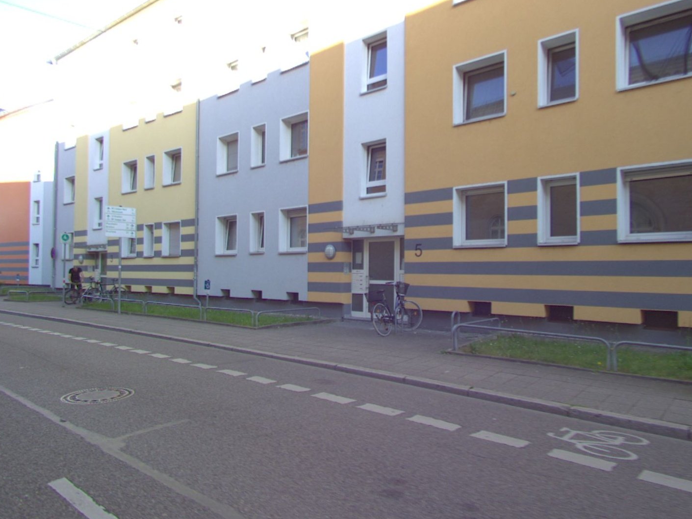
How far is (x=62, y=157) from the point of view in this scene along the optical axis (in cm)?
2524

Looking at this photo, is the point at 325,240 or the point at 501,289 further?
the point at 325,240

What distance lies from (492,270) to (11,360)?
904 cm

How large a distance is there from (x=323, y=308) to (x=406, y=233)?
354 cm

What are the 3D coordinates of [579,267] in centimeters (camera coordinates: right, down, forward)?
(447, 14, 943)

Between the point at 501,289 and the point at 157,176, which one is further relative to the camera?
the point at 157,176

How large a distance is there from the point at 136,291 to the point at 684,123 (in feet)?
63.1

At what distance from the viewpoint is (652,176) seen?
9051 millimetres

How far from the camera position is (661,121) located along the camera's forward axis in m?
8.64

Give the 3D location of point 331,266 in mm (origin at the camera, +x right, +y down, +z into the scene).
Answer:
(-415, 171, 13597)

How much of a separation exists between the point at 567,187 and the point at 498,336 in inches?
128

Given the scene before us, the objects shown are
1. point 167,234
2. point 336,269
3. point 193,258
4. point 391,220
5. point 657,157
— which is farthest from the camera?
point 167,234

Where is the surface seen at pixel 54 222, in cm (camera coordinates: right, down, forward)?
(-1852, -228, 3095)

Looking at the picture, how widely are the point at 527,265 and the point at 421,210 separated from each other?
2.85 metres

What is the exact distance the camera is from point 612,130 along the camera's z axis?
29.9 ft

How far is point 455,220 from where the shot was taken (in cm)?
1118

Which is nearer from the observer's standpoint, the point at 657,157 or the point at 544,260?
the point at 657,157

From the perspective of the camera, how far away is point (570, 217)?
991 centimetres

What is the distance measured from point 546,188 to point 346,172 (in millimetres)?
5302

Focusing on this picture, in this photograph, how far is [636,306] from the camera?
28.8ft

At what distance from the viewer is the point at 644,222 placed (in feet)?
29.9

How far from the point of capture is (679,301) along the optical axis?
27.6 ft

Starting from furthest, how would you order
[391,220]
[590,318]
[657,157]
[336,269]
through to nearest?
[336,269], [391,220], [590,318], [657,157]
